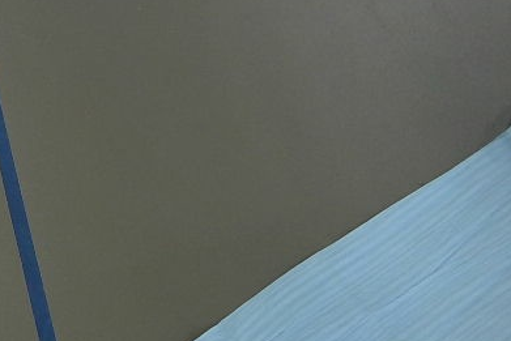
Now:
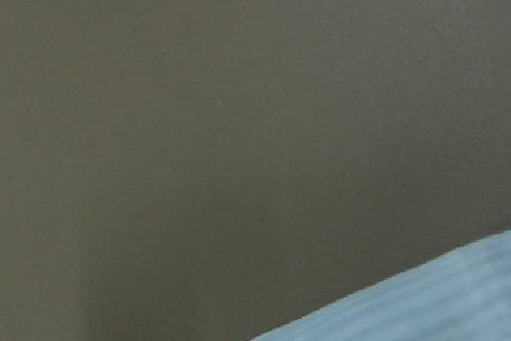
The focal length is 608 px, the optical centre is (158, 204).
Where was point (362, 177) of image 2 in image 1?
[271, 229]
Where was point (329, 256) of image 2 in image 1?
[264, 266]
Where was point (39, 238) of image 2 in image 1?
[137, 281]
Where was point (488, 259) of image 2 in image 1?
[332, 254]
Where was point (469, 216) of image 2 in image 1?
[321, 237]
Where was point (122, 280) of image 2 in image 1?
[176, 292]
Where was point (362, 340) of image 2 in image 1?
[285, 299]
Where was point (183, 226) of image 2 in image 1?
[198, 265]
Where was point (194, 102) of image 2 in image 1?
[192, 211]
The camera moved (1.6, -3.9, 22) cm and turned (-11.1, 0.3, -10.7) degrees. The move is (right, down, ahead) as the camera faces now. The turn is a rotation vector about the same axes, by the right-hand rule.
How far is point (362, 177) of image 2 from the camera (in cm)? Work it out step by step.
In image 1: (271, 229)
Lens distortion: small
With the camera's turn undone = (271, 229) rotated by (11.1, -0.3, 10.7) degrees = (273, 132)
Shift in x = 273 - 362 = -89 px
Pixels from centre = 273 - 158 = 115 px
Depth = (focal length × move right - pixels from centre × move ahead) / shift = (608 × 1.6 - 115 × 22) / (-89) = (972.8 - 2530) / (-89) = -1557.2 / (-89) = 17.5 cm
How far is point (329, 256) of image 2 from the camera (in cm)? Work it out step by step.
In image 1: (264, 266)
Lens distortion: small
With the camera's turn undone = (264, 266) rotated by (11.1, -0.3, 10.7) degrees = (258, 167)
Shift in y = 167 - 256 = -89 px
Pixels from centre = 167 - 204 = -37 px
Depth = (focal length × move down - pixels from centre × move ahead) / shift = (608 × (-3.9) - (-37) × 22) / (-89) = (-2371.2 - (-814)) / (-89) = -1557.2 / (-89) = 17.5 cm
